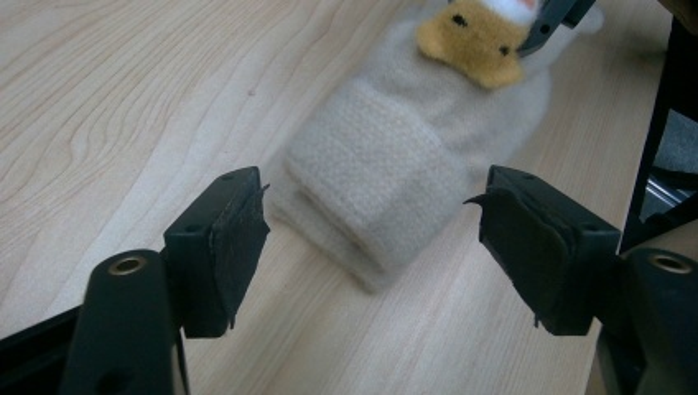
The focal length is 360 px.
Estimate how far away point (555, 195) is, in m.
0.09
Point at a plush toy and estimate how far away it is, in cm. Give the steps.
Location: (471, 37)
Endpoints: (418, 44), (521, 44)
Span in pixels = 521 - 418 = 103 px
Actual span: about 3.6 cm
Depth = focal length * actual span / span in pixels = 360 * 3.6 / 103 = 12.6 cm
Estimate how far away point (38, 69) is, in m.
0.19
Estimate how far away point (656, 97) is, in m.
0.28
